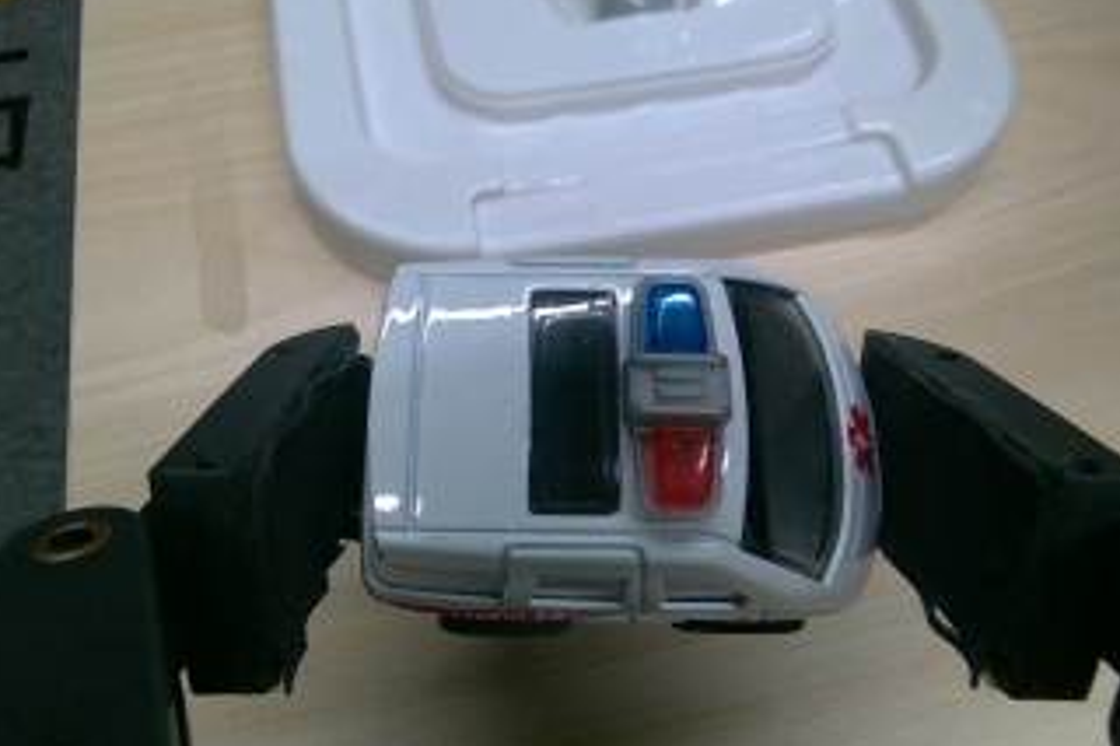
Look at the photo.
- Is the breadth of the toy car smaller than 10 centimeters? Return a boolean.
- true
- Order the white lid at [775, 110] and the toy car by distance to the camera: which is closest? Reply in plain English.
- Of the white lid at [775, 110] and the toy car, nearest the camera position is the toy car.
